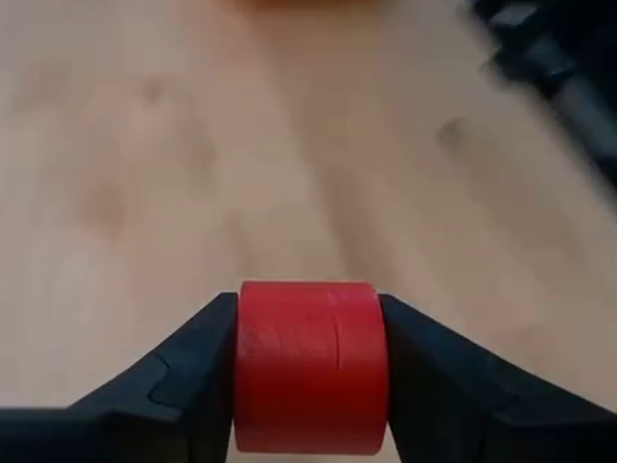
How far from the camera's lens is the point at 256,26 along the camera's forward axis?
30.0 cm

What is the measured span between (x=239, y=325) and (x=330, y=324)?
0.059 feet

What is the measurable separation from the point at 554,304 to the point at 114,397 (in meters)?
0.223

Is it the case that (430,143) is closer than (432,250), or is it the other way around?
(432,250)

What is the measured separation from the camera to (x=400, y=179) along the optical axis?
0.253 meters

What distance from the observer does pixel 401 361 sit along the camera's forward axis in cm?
8.7

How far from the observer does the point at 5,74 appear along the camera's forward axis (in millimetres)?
221

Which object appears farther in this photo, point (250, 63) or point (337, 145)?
point (250, 63)

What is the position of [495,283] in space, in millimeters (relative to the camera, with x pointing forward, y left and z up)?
(229, -88, -25)

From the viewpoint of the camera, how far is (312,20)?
1.052 feet

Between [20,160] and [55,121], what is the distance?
2.8 cm

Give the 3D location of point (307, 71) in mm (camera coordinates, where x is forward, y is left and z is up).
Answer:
(286, 2, 97)

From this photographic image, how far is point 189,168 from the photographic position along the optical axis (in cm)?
21.8

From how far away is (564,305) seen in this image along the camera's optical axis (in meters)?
0.232

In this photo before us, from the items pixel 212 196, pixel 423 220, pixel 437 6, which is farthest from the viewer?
pixel 437 6

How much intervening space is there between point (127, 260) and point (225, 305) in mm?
101

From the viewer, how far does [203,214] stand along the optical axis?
205mm

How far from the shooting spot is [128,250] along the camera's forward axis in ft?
0.606

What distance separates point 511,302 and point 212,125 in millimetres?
168

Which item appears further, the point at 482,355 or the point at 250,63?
the point at 250,63

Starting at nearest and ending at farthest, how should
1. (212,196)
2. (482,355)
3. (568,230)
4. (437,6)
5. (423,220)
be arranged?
(482,355), (212,196), (423,220), (568,230), (437,6)

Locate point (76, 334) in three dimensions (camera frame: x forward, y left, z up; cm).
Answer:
(16.0, 8.4, -3.7)

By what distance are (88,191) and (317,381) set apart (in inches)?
5.98
